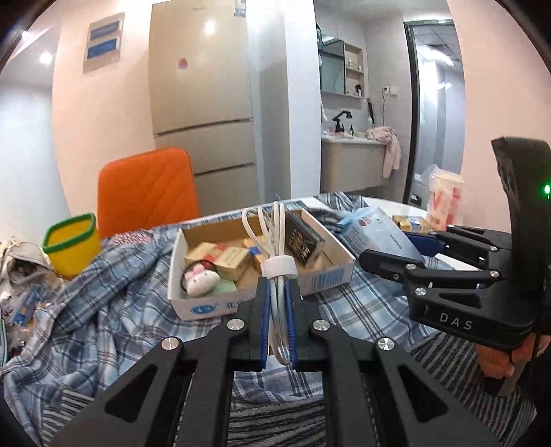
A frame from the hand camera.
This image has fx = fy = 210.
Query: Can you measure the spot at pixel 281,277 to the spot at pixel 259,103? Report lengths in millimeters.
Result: I'd say 1666 mm.
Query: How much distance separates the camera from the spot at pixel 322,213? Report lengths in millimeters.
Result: Somewhere near 436 mm.
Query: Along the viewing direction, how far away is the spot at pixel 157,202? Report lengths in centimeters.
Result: Estimated at 52 cm.
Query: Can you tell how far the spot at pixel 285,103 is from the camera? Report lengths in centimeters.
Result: About 114 cm from the camera.
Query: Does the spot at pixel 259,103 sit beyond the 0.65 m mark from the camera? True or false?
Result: true
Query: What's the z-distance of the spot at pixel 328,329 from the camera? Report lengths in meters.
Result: The spot at pixel 328,329 sits about 0.07 m away.
